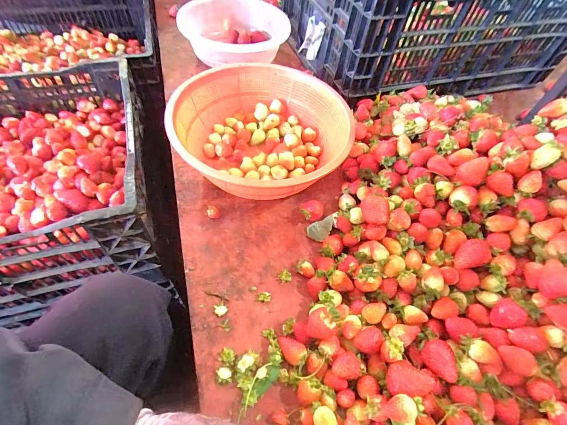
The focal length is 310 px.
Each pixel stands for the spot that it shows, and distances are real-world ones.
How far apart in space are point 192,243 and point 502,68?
78.4cm

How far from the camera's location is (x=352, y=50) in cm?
57.2

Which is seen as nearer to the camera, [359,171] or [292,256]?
[292,256]

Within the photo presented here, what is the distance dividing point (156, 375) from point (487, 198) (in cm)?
48.6

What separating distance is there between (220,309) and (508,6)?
74.6 centimetres

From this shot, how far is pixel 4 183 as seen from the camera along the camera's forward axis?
20.39 inches

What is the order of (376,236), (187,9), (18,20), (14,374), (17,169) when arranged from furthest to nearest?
(18,20)
(187,9)
(17,169)
(376,236)
(14,374)

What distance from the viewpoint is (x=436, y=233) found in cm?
41.5

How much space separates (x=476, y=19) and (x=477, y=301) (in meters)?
0.526

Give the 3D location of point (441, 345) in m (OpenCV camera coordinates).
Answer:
(0.178, 0.149, 0.345)

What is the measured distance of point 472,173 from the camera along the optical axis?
0.407m

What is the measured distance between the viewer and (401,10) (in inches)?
19.83

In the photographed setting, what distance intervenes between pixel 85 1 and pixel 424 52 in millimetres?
971

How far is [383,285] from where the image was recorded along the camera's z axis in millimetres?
393

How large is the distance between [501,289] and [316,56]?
593 millimetres

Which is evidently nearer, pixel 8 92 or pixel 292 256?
pixel 292 256

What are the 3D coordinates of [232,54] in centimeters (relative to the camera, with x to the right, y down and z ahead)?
(-11.1, -34.7, 67.2)

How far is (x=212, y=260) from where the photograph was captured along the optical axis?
1.439 feet

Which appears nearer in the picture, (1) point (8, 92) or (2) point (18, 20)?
(1) point (8, 92)

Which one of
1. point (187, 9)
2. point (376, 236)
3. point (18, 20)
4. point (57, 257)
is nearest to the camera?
point (376, 236)

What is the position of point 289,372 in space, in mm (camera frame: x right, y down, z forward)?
(7, 187, 359)

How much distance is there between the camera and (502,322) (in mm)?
362

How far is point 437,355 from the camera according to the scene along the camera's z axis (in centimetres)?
33.6
